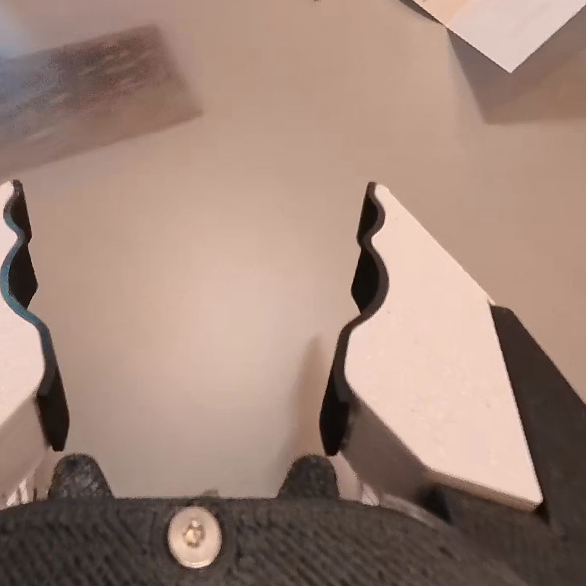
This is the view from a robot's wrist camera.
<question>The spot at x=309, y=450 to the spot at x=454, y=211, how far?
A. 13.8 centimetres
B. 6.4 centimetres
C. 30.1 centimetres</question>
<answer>A</answer>
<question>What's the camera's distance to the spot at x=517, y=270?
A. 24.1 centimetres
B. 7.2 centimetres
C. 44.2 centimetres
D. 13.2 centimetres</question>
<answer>A</answer>
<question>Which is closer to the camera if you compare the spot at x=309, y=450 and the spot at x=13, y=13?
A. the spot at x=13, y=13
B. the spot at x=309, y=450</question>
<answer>B</answer>
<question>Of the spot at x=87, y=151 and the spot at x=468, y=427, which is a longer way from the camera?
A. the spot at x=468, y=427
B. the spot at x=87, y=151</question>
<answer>B</answer>
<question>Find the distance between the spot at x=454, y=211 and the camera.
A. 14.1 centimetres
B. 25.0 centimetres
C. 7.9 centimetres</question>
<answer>B</answer>
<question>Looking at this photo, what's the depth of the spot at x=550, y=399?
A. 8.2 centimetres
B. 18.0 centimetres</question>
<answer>A</answer>
